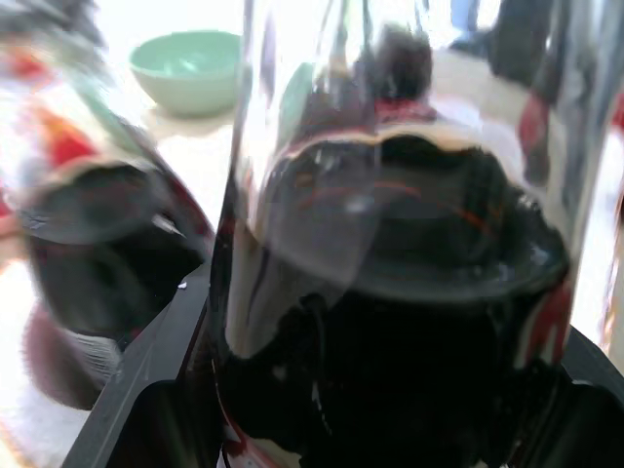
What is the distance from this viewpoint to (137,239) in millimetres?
93

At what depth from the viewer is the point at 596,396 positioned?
6.0 cm

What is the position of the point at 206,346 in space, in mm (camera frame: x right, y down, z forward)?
(-18, 19, 67)

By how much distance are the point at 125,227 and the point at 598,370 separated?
0.100 m

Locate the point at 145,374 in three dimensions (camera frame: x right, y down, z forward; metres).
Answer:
(-0.026, 0.022, 0.061)

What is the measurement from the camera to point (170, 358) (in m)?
0.063

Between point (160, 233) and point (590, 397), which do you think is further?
point (160, 233)

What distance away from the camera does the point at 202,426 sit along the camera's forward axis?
0.209 feet

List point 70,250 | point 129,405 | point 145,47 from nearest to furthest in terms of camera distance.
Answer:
1. point 129,405
2. point 70,250
3. point 145,47

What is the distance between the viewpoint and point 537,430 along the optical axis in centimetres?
6.4

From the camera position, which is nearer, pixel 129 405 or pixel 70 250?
pixel 129 405

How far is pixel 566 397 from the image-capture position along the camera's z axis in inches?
2.44

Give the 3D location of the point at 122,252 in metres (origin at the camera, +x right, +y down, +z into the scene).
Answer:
(-0.046, 0.004, 0.092)

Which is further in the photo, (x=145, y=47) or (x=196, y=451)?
(x=145, y=47)

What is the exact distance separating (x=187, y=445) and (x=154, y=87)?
1.189ft

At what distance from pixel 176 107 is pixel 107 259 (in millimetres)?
322

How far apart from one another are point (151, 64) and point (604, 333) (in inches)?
17.36

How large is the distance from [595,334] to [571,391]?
0.203 meters

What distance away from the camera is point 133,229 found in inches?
3.64

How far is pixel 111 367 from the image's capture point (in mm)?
106

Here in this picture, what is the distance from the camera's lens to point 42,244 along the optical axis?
9.4cm

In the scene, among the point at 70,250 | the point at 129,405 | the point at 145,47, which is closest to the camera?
the point at 129,405
